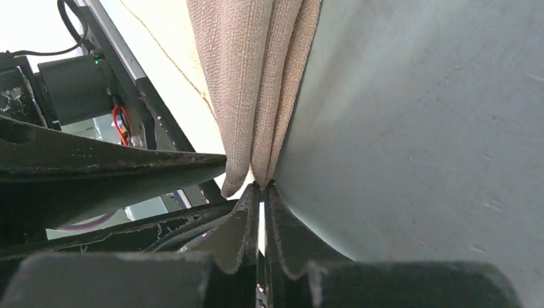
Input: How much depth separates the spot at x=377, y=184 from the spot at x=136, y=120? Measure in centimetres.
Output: ~20.2 centimetres.
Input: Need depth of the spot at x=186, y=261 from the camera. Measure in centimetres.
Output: ~3.3 centimetres.
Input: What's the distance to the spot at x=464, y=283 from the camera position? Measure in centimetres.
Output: ~3.2 centimetres.
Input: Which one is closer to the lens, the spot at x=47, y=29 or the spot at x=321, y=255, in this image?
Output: The spot at x=321, y=255.
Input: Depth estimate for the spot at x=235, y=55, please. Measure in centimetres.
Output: ~10.6 centimetres.
